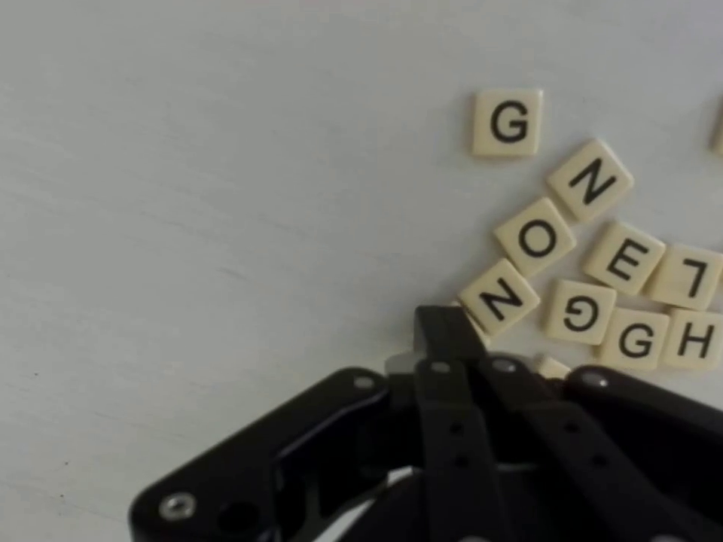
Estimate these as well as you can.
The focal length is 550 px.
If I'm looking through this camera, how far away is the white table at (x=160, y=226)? 0.168 m
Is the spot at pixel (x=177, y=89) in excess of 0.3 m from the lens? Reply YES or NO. NO
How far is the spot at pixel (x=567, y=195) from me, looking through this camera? 0.167 m
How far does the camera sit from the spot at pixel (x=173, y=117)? 0.161 m
